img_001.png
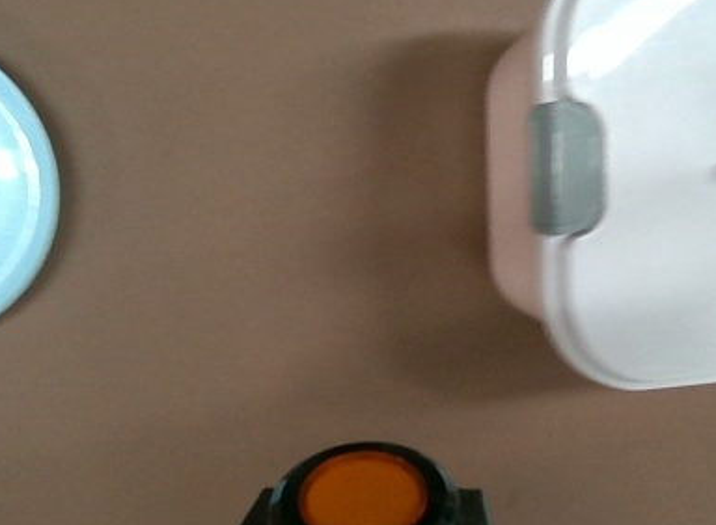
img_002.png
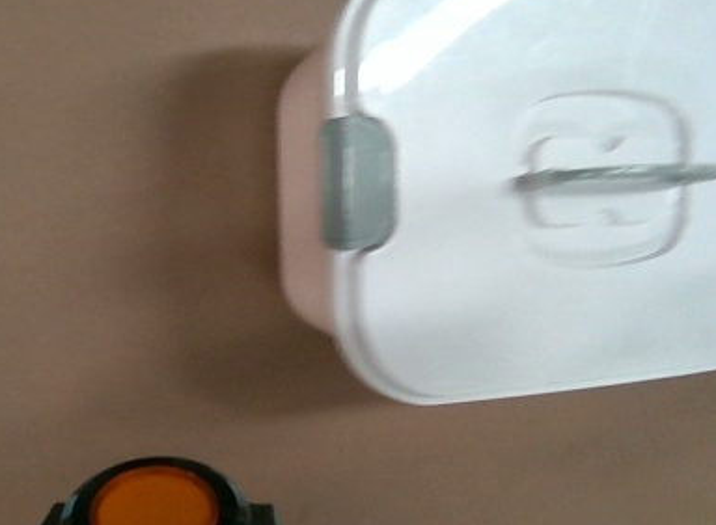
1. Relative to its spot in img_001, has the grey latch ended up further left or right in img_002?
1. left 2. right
1. left
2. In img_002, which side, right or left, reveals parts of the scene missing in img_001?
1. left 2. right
2. right
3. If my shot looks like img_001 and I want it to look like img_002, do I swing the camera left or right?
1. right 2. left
1. right
